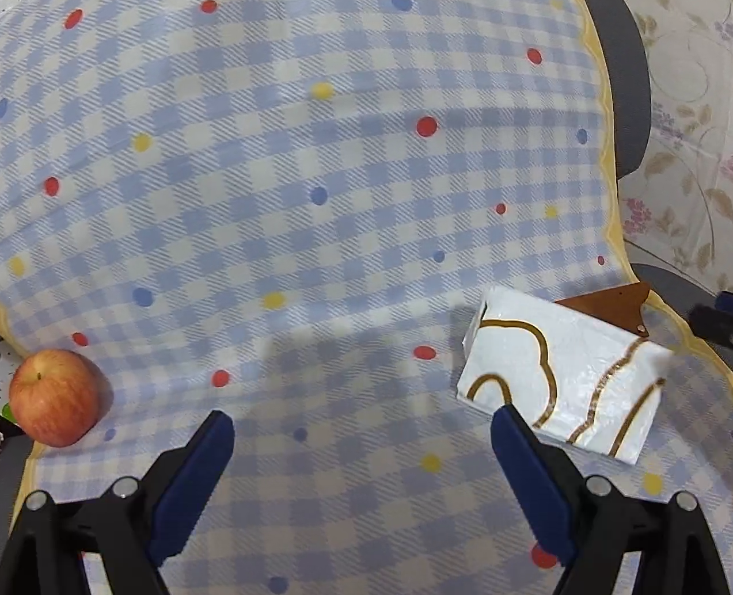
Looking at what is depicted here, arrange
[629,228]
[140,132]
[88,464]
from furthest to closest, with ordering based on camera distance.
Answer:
[629,228] > [88,464] > [140,132]

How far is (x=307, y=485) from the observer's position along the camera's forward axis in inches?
6.42

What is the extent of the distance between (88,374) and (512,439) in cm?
28.5

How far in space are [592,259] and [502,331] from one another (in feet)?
0.593

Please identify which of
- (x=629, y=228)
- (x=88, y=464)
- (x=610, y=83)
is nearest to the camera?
(x=88, y=464)

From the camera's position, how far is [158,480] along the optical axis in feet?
0.227

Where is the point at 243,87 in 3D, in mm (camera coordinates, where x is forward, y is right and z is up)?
(171, -70, 123)

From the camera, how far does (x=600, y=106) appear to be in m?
0.245

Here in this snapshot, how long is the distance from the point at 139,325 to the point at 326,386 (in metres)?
0.140

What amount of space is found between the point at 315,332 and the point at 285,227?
83 millimetres

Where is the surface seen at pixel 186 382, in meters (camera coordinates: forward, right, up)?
(0.239, -0.136, -0.063)

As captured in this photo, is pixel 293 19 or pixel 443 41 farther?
pixel 443 41

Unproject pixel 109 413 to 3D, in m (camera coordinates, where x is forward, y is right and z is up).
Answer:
(0.217, -0.204, -0.089)

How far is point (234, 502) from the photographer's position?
150mm

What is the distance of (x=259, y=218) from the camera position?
0.208 meters

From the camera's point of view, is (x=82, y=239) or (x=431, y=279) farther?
(x=431, y=279)

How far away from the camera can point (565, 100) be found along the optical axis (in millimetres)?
237

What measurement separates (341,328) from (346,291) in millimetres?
28

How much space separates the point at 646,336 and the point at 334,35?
318 millimetres

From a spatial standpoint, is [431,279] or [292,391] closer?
[292,391]

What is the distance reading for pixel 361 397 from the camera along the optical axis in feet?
0.677

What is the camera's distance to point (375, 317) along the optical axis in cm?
26.5

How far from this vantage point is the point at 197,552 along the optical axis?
126 millimetres
